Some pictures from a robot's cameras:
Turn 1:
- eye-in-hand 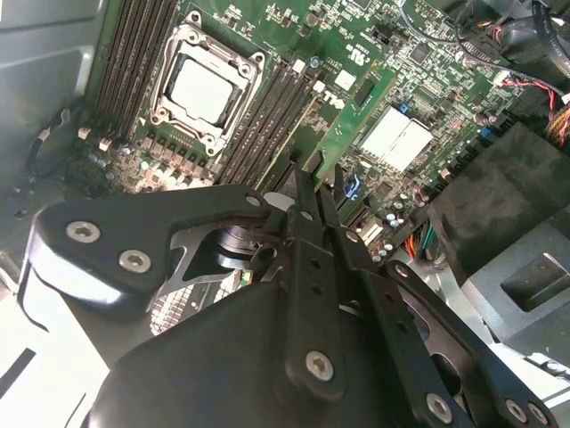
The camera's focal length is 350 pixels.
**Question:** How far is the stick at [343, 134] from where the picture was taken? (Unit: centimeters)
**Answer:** 16.2cm

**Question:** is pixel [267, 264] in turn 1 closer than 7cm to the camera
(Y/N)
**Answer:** N

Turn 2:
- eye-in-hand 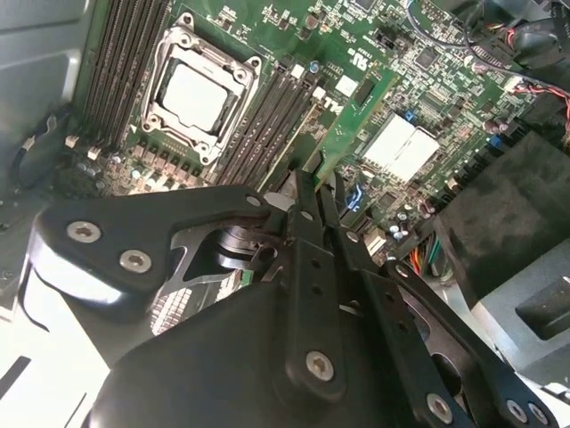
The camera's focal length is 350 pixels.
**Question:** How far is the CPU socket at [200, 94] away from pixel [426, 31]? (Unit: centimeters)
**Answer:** 16.8cm

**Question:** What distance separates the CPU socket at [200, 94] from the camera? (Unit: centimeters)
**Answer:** 27.2cm

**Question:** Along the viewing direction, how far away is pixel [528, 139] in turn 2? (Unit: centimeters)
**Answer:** 24.0cm

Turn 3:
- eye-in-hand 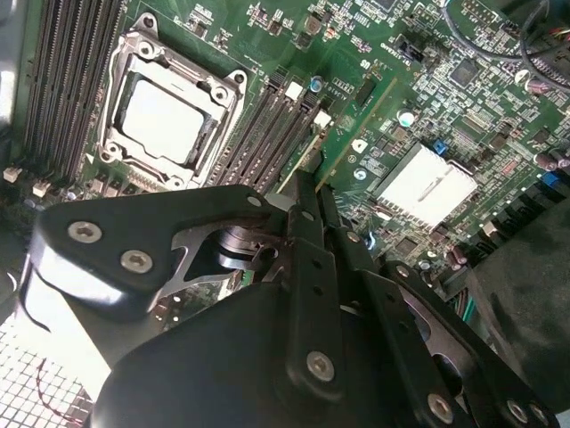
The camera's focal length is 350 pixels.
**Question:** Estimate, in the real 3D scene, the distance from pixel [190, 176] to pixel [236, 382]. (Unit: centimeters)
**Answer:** 18.6cm

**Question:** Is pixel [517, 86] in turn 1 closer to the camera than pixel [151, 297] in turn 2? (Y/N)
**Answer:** N

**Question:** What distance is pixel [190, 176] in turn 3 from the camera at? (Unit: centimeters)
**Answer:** 23.2cm

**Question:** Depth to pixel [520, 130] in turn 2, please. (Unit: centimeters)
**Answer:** 25.4cm

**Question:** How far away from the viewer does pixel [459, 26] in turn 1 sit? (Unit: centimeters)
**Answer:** 24.9cm

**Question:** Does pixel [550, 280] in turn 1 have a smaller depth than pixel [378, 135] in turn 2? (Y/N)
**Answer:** Y

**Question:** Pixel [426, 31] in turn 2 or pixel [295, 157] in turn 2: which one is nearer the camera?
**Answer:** pixel [426, 31] in turn 2

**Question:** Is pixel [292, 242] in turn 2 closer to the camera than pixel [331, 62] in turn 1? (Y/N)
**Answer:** Y

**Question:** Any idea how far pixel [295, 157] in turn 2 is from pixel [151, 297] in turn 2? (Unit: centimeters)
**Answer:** 24.0cm

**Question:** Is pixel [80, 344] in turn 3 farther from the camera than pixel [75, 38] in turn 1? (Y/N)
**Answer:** N

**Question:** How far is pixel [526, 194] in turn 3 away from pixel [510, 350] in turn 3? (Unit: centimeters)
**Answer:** 9.7cm

